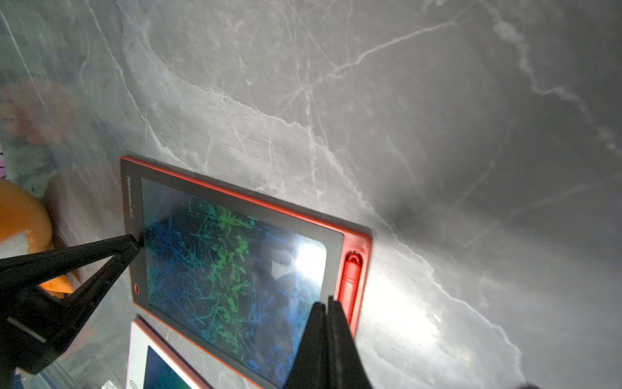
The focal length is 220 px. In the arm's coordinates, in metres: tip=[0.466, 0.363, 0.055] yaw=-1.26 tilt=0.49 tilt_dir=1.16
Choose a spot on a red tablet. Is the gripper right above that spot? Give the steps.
Red tablet: at (219, 269)
Where the gripper would land: (337, 276)
Offset right in the picture: about -0.092 m
Offset up in the picture: about -0.014 m (measured in the arm's xy plane; from this camera angle, the point appears above the landing spot)
Picture right, in the arm's axes = (cos(yaw), sin(yaw)) = (cos(-1.26), sin(-1.26)) = (0.306, -0.952)
Picture up, in the arm's axes = (-sin(yaw), cos(yaw)) = (0.952, 0.306)
Move = offset right * picture right + offset up * picture up = -0.092 * (0.306, -0.952) + (-0.014) * (0.952, 0.306) = (-0.041, 0.083) m
Goal = tip + move = (0.466, 0.363) + (-0.041, 0.083) = (0.425, 0.446) m
Distance to move = sqrt((-0.041)^2 + 0.083^2) = 0.093 m
Lined up (within 0.02 m)? 0.093 >= 0.02, so no
